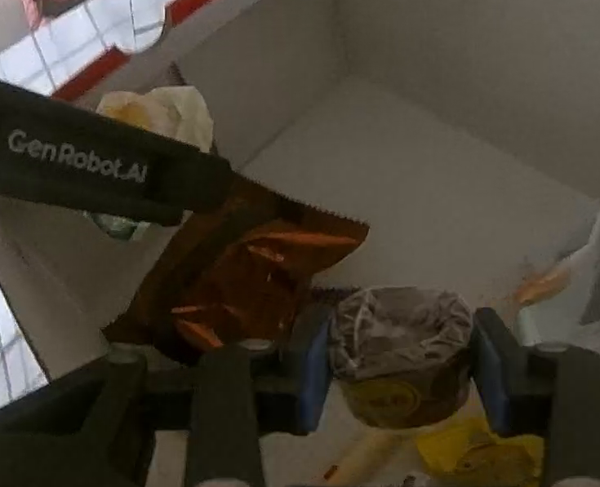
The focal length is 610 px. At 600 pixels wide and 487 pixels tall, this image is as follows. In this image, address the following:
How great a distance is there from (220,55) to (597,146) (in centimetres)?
17.8

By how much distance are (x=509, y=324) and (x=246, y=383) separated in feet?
0.601

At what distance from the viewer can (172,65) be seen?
26.2 cm

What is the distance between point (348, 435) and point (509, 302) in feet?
0.289

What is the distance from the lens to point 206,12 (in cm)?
25.7

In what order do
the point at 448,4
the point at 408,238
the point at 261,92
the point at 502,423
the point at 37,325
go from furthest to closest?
the point at 261,92 > the point at 408,238 > the point at 448,4 > the point at 37,325 > the point at 502,423

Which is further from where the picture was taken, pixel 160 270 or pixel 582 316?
pixel 160 270

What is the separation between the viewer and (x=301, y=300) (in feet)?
0.851

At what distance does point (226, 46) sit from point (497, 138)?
0.139 metres

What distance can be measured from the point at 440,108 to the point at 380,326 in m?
0.204

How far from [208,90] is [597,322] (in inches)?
7.92

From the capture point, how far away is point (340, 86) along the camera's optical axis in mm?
343

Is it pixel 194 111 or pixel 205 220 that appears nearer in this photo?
pixel 194 111

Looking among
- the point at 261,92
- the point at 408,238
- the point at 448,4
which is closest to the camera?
the point at 448,4

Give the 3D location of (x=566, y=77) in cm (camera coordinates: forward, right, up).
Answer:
(22.3, 10.7, 6.7)

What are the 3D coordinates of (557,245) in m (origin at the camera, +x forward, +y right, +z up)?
(0.253, 0.113, -0.002)

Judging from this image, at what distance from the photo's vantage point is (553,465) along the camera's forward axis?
61mm

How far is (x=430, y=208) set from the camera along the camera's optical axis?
284mm

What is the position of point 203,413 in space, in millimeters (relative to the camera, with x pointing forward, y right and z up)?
(79, -13, -23)

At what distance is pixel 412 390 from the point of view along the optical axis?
0.122 m

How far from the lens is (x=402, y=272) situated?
0.271m

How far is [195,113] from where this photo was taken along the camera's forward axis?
205 millimetres

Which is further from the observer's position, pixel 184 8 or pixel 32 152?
pixel 184 8
